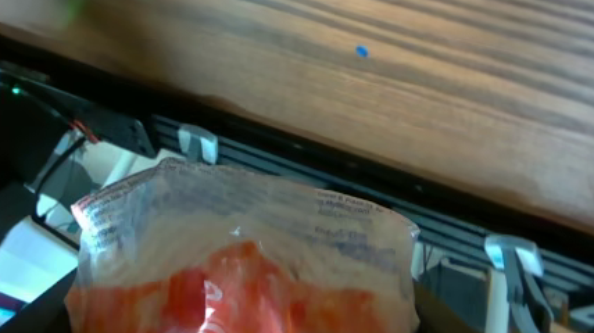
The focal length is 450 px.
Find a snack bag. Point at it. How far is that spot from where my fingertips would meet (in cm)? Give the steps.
Where the fingertips would meet: at (240, 273), depth ≈ 9.5 cm
Snack bag: at (244, 262), depth ≈ 7.0 cm
Ahead = object depth - fingertip depth = 7.0 - 9.5 = -2.5 cm
Right of the fingertips ≈ 0.1 cm
Down from the fingertips ≈ -1.1 cm
Total distance = √(ahead² + right² + down²) = √((-2.5)² + 0.1² + (-1.1)²) = 2.7 cm
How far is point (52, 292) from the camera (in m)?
0.072
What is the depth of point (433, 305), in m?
0.069
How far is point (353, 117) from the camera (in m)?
0.253
